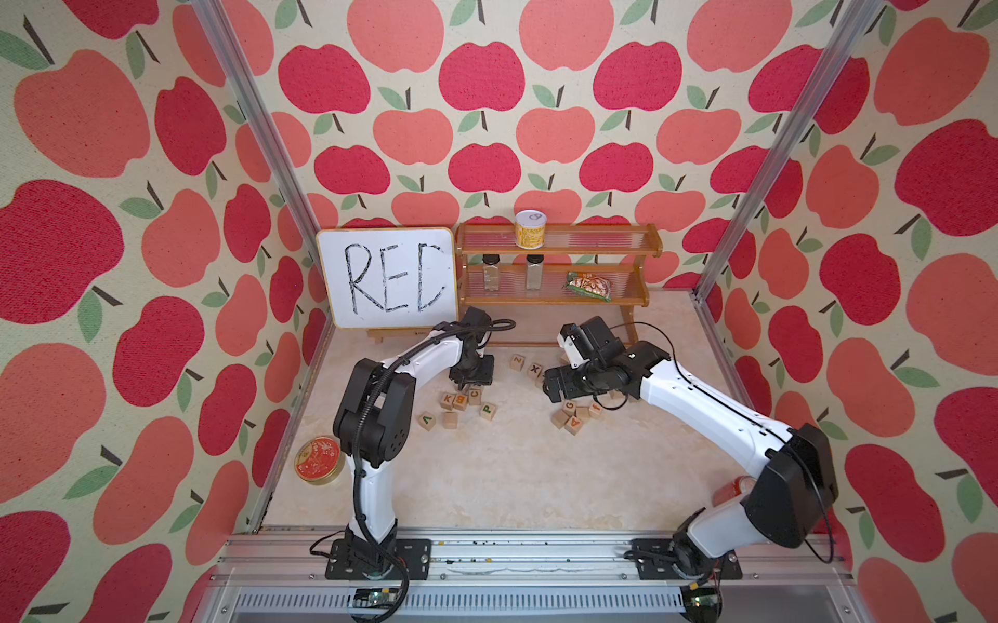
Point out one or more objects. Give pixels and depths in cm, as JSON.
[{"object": "snack packet", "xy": [600, 286], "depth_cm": 95.4}, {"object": "yellow tin can", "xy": [530, 227], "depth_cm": 87.7}]
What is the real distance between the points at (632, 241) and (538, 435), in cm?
61.8
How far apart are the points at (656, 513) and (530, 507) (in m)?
0.267
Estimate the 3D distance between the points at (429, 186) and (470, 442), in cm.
66.4
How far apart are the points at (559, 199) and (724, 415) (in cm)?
72.8
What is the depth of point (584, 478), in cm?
85.9
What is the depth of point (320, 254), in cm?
97.9
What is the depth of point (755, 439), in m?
0.452
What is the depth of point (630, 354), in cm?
59.2
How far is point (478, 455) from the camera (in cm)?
89.3
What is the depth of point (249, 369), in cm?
83.6
